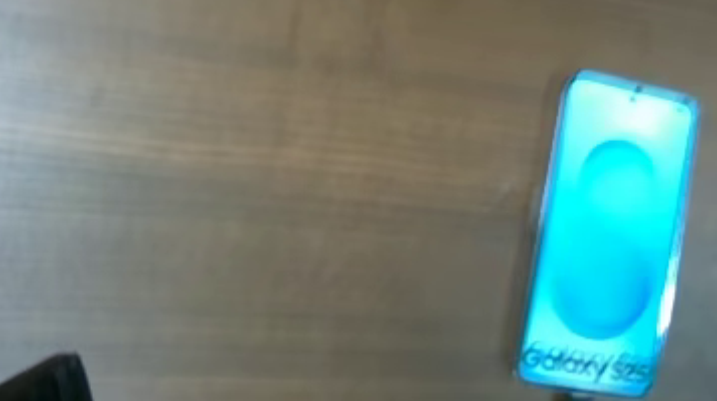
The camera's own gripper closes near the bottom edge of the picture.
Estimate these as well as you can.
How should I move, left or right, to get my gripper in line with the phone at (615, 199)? right
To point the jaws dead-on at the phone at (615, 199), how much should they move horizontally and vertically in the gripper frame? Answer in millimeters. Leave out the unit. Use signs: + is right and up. 96, -81
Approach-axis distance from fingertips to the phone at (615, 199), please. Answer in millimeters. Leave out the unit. 198
